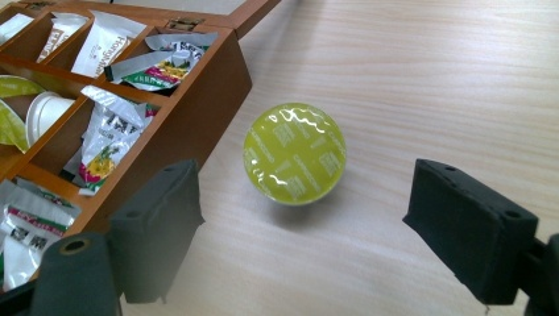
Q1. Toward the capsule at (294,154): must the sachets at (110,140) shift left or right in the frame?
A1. right

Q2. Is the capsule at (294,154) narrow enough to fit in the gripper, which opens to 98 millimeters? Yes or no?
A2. yes

